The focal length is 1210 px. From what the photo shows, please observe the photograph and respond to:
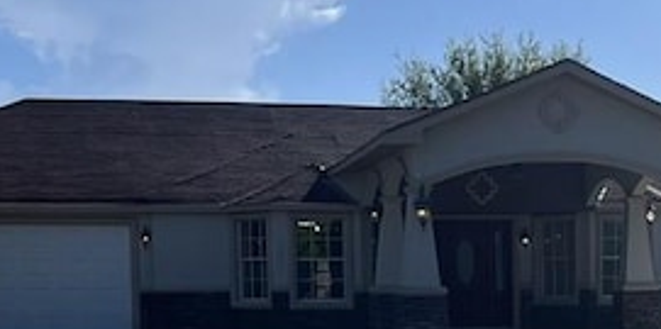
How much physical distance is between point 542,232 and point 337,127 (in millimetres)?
5105

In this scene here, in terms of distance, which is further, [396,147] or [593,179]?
[593,179]

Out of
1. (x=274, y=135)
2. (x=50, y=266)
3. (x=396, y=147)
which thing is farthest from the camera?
(x=274, y=135)

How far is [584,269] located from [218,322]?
602 cm

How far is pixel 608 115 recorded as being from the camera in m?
16.4

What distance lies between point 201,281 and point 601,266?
256 inches

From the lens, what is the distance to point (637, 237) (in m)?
18.2

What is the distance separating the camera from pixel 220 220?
20.0 m

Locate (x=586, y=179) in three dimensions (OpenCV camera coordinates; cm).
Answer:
(419, 24, 1972)

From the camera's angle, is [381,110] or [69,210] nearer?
[69,210]

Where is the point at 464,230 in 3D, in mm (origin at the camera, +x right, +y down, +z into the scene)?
(2255, 1099, 20363)

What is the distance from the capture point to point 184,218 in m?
19.9

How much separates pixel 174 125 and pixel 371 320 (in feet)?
22.8

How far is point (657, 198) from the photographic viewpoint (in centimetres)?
1836

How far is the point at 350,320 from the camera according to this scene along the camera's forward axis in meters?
19.8

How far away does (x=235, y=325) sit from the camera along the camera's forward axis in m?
19.8

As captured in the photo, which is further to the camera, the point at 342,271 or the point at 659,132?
the point at 342,271

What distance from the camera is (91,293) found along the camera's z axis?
19.6 meters

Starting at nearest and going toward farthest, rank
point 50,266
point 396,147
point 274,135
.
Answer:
point 396,147, point 50,266, point 274,135

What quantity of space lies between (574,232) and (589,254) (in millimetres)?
482

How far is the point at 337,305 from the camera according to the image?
19824 millimetres

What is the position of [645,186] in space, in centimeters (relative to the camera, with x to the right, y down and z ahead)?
(479, 33, 1833)

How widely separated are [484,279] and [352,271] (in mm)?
2266
